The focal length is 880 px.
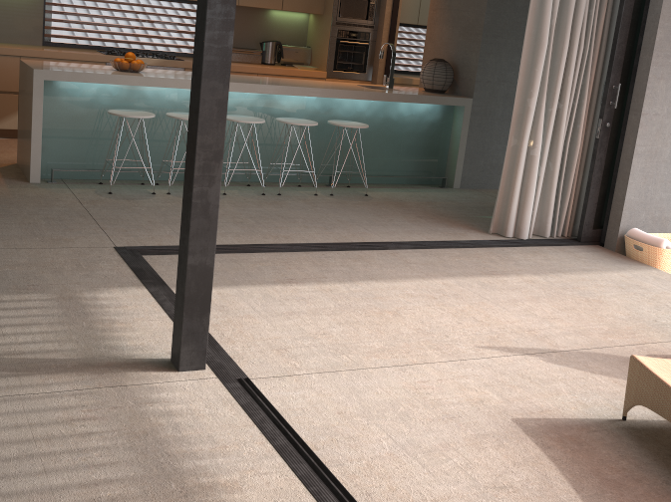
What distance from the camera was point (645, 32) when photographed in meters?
6.63

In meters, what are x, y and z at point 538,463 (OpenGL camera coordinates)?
(0.77, -0.81, -3.41)

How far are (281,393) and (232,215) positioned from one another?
3.07 meters

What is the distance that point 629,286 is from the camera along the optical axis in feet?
19.8

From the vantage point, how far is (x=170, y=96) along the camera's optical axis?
24.3 feet

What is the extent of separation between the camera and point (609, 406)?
158 inches

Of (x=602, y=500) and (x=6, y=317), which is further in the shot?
(x=6, y=317)

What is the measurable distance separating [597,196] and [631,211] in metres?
0.28

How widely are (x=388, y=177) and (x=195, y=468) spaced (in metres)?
5.83

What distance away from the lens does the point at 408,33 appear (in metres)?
11.2

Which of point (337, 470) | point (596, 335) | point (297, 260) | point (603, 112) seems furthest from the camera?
point (603, 112)

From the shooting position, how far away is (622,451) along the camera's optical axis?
11.8ft

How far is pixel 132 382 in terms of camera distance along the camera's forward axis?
11.9ft

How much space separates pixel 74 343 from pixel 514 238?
13.1 feet

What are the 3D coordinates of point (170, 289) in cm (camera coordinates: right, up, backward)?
(-90, -21, -481)

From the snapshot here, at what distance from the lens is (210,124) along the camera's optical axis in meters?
3.53

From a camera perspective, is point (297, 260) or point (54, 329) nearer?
point (54, 329)

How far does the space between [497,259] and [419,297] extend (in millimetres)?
1275

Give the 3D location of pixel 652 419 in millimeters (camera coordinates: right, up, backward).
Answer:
(1391, -740, -3934)

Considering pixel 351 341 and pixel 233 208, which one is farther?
pixel 233 208

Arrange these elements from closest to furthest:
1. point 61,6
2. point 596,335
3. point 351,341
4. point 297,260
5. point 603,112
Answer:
point 351,341 < point 596,335 < point 297,260 < point 603,112 < point 61,6

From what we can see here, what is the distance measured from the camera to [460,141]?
8.65 meters

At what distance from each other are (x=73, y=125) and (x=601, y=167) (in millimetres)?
4244
